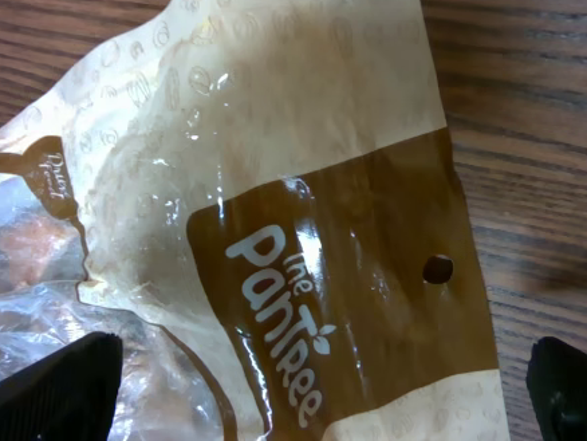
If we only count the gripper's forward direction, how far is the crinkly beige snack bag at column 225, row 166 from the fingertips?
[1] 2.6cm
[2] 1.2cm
2
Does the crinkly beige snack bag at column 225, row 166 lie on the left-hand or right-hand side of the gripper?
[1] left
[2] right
1
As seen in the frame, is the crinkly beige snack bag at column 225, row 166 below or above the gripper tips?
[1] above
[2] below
1
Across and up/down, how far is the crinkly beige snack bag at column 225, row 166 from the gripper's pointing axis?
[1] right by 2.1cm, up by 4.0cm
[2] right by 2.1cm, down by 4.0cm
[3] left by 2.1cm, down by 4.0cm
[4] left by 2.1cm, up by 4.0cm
4
